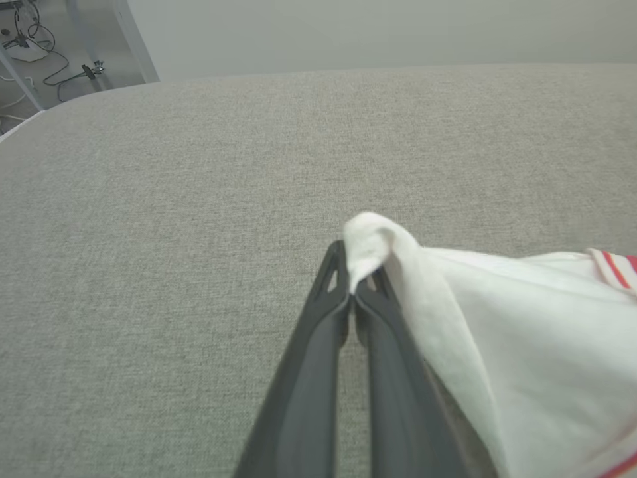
[INFO] farther one between the spot at pixel (501, 91) and the spot at pixel (68, 374): the spot at pixel (501, 91)
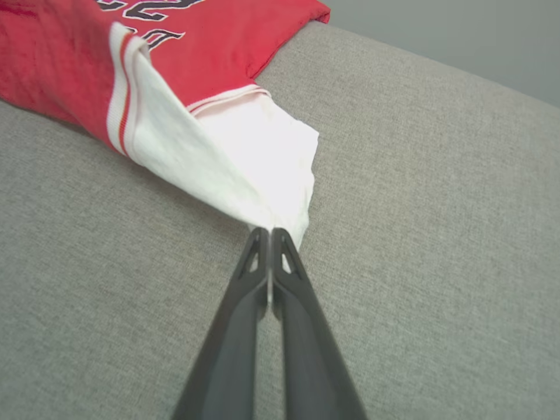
[INFO] farther one between the spot at pixel (352, 83) and the spot at pixel (538, 392): the spot at pixel (352, 83)
